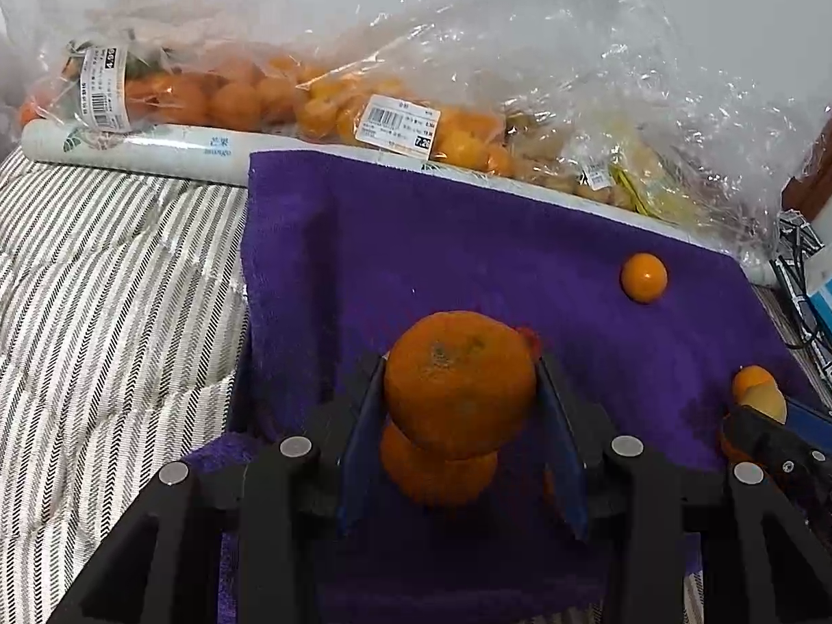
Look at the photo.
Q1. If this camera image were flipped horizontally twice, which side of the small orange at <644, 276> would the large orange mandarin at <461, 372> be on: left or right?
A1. Left

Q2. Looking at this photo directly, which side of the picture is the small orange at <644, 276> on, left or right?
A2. Right

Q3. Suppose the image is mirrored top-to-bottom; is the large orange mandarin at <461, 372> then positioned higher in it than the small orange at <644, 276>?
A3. Yes

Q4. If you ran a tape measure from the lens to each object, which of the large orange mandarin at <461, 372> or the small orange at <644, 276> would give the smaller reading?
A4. The large orange mandarin

